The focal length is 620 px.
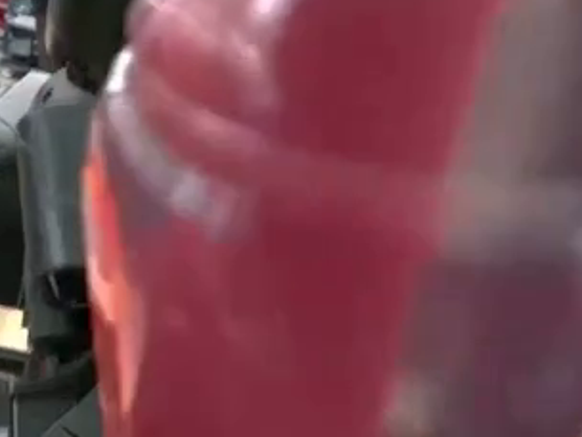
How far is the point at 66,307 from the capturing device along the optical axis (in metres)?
0.146

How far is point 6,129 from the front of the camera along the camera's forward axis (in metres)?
0.802

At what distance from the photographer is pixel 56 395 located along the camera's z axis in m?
0.137

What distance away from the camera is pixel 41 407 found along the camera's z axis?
13.5 centimetres

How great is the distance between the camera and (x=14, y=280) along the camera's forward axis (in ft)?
2.806

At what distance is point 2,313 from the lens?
68.1 cm

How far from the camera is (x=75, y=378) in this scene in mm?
140

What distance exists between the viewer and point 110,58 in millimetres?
163
